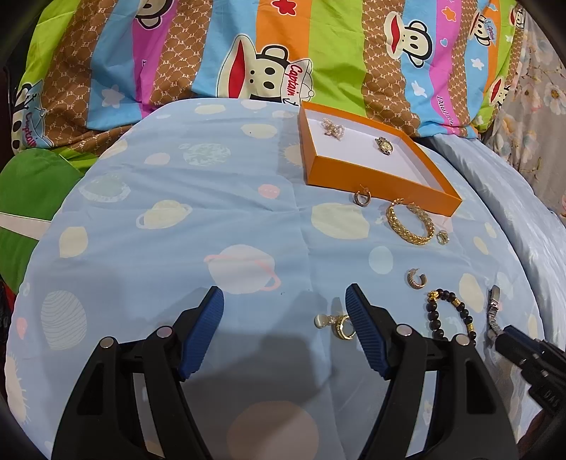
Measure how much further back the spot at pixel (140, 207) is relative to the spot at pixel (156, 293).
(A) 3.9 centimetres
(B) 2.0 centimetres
(A) 3.9 centimetres
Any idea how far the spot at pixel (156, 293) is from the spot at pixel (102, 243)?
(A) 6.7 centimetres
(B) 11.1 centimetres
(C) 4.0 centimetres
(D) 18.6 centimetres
(A) 6.7 centimetres
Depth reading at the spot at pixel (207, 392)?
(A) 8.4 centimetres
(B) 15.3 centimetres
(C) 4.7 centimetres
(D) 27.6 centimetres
(A) 8.4 centimetres
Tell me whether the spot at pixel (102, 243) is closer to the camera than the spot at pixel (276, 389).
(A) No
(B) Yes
(A) No
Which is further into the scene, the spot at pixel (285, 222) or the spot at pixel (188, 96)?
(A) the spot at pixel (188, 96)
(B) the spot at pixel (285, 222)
(A) the spot at pixel (188, 96)
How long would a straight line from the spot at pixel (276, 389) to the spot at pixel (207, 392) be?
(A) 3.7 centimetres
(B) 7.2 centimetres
(A) 3.7 centimetres
